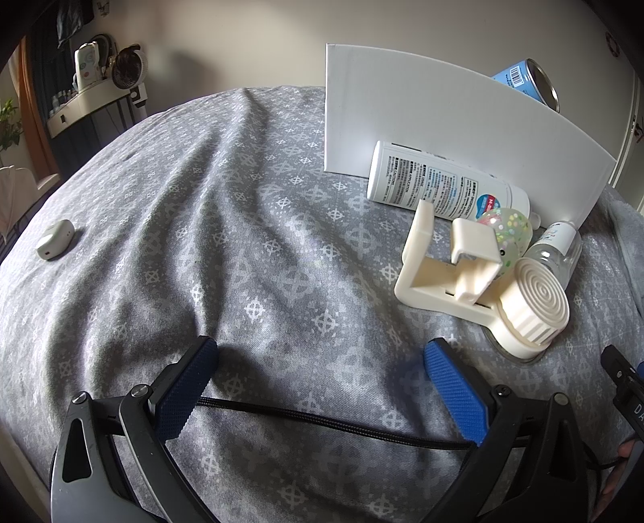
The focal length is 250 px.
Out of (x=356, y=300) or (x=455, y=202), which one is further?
(x=455, y=202)

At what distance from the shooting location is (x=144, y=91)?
766 millimetres

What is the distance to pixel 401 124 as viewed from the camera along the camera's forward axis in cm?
15.5

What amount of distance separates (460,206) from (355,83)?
0.379 ft

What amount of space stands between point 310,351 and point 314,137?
23.1 cm

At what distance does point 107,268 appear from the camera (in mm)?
127

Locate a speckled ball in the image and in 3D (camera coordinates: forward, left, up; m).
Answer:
[505,227], at (0.122, -0.117, 0.023)

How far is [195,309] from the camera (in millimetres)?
119

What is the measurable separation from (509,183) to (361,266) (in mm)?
141

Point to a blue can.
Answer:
(527, 83)

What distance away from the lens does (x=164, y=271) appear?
0.429 feet

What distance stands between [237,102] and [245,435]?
0.474 m

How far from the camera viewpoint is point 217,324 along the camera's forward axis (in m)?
0.115

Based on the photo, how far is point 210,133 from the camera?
269 mm

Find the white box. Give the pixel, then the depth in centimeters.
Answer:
[435,133], 15.2 centimeters

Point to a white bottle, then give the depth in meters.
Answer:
[439,181], 0.145 meters

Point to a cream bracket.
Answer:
(447, 266)

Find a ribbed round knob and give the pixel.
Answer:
(533, 306)

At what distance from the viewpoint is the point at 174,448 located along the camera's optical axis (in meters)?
0.073

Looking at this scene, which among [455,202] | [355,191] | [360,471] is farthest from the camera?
[355,191]

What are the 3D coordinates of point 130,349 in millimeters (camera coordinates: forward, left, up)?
(97, 100, -45)

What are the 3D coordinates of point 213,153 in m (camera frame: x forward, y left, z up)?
(0.234, 0.115, 0.122)

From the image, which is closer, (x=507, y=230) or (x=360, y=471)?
(x=360, y=471)
